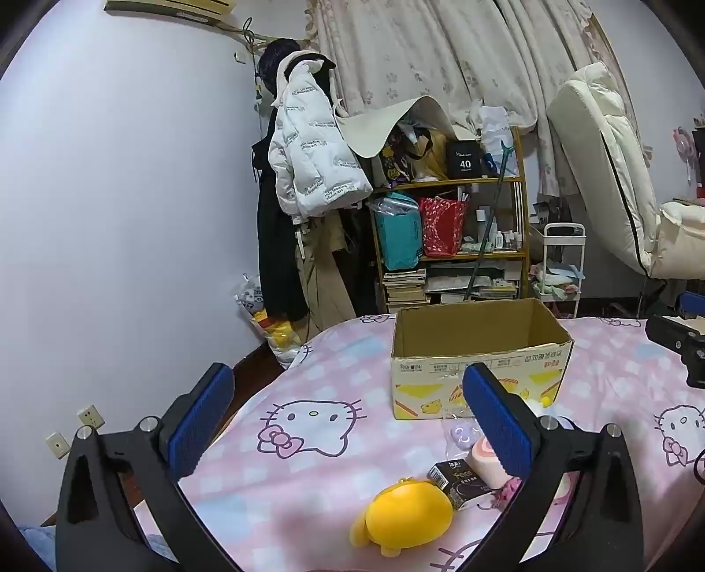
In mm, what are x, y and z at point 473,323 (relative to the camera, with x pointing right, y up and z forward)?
(207, -61, 414)

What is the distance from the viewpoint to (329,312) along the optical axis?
1.273 meters

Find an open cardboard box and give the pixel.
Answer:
(480, 357)

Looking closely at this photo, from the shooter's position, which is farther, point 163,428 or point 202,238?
point 202,238

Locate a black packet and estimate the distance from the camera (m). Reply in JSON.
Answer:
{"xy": [458, 482], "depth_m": 0.210}

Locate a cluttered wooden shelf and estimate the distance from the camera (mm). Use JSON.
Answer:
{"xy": [454, 229], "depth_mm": 1074}

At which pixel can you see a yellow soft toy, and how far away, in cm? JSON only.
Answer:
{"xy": [403, 515], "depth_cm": 18.6}

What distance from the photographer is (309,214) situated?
935 mm

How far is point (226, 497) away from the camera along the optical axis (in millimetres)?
240

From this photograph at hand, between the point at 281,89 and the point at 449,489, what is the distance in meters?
1.350

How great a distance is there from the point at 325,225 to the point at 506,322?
94.3cm

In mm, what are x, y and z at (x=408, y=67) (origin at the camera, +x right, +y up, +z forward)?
(321, 1173, 1078)

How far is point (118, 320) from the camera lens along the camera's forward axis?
2.301 feet

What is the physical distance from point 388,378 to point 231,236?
40.60 inches

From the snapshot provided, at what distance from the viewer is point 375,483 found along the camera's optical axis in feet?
0.837

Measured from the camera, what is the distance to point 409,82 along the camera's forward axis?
1122 mm

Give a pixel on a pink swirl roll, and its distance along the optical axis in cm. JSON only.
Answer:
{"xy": [487, 467], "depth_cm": 20.6}

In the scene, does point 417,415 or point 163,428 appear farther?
point 417,415

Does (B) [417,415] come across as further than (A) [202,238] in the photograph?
No

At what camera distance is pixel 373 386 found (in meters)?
0.429

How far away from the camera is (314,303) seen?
125.0 cm

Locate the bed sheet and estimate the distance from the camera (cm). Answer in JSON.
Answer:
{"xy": [317, 440], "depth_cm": 34.0}

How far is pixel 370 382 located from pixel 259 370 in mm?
1015
